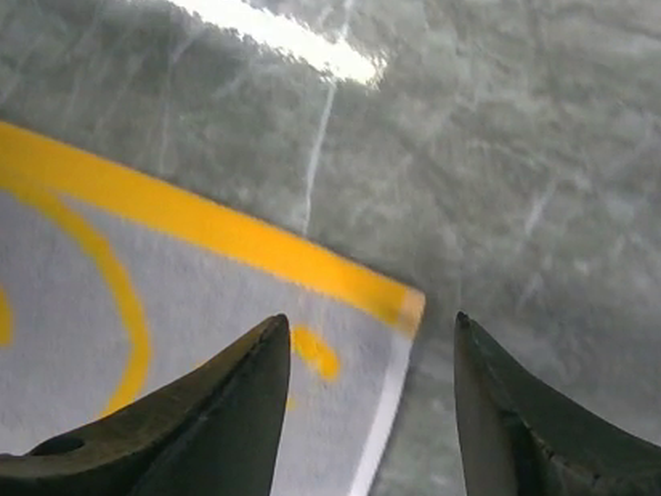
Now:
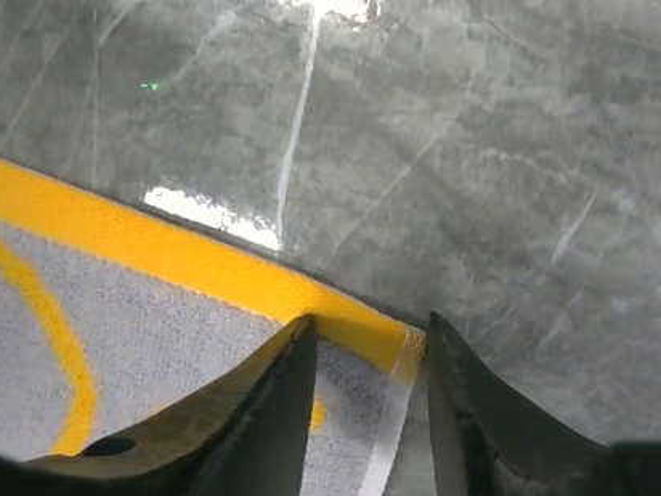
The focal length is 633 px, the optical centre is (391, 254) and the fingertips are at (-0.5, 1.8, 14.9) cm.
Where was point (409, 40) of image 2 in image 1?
[411, 57]
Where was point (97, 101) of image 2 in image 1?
[168, 106]
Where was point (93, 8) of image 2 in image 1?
[170, 34]
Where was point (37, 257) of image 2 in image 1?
[111, 231]
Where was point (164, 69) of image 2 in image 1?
[222, 80]
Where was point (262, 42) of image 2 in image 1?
[298, 59]
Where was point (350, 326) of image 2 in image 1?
[361, 290]
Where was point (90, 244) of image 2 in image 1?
[154, 221]
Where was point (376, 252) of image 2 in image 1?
[385, 225]
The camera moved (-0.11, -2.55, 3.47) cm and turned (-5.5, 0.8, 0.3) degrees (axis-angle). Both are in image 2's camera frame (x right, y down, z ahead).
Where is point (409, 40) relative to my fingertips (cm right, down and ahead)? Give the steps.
Match in image 1: (411, 57)
Lens distortion: small
With the camera's turn undone = (411, 57) rotated by (5.5, -0.8, -0.3) degrees = (401, -12)
Disparity in y = -12 − 40 = -52 px
Pixels from centre = -12 − 254 = -266 px
Depth = (focal length × move down − pixels from centre × move ahead) / disparity = (633 × (-2.55) − (-266) × 3.47) / (-52) = (-1614.15 − (-923.02)) / (-52) = -691.13 / (-52) = 13.3 cm
Right of the camera = (x − centre x) × depth / focal length = (409 − 391) × 13.3 / 633 = 0.4 cm
Down from the camera = (y − centre y) × depth / focal length = (40 − 254) × 13.3 / 633 = -4.5 cm
Offset = (right, down, depth) − fingertips = (0.4, -4.5, 13.3) − (-0.5, 1.8, 14.9) = (0.9, -6.3, -1.6) cm
Would closing now pinch that exact spot? no
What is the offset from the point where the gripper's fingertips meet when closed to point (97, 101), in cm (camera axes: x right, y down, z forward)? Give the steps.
Match in image 1: (168, 106)
Lens distortion: small
With the camera's turn undone = (168, 106) rotated by (5.5, -0.8, -0.3) degrees = (151, 41)
Disparity in y = 41 − 101 = -60 px
Pixels from centre = 41 − 254 = -213 px
Depth = (focal length × move down − pixels from centre × move ahead) / disparity = (633 × (-2.55) − (-213) × 3.47) / (-60) = (-1614.15 − (-739.11)) / (-60) = -875.04 / (-60) = 14.6 cm
Right of the camera = (x − centre x) × depth / focal length = (97 − 391) × 14.6 / 633 = -6.8 cm
Down from the camera = (y − centre y) × depth / focal length = (101 − 254) × 14.6 / 633 = -3.5 cm
Offset = (right, down, depth) − fingertips = (-6.8, -3.5, 14.6) − (-0.5, 1.8, 14.9) = (-6.3, -5.3, -0.3) cm
Would closing now pinch that exact spot? no
